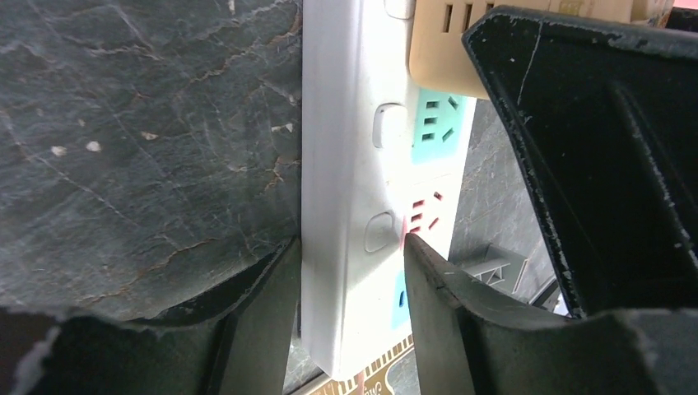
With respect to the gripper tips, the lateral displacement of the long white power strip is 0.01 m right.
